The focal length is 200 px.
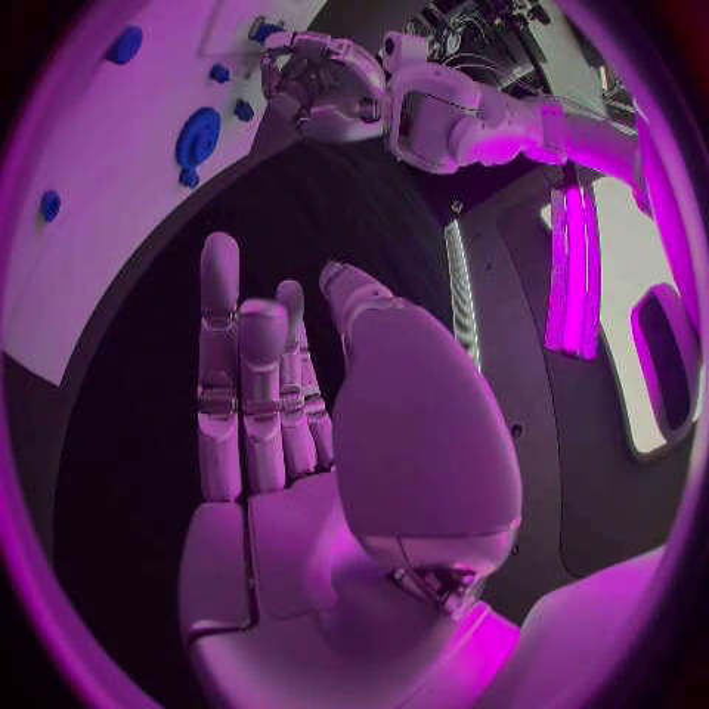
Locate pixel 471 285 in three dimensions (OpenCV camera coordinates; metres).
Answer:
(1.319, -0.585, 1.836)

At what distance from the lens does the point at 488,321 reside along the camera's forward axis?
5.164 ft

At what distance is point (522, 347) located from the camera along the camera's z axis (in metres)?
1.24

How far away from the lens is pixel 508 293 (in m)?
1.44

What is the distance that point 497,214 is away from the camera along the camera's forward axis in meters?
1.70

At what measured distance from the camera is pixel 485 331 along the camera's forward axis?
1.57 m

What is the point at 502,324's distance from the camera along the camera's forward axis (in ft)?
4.71

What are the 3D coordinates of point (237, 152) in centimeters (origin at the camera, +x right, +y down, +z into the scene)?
(-18.0, -26.0, 22.6)

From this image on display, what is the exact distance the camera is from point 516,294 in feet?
4.50

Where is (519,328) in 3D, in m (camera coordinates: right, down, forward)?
(1.427, -0.170, 1.292)

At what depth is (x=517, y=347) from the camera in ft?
4.17

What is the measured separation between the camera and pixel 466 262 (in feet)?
6.47
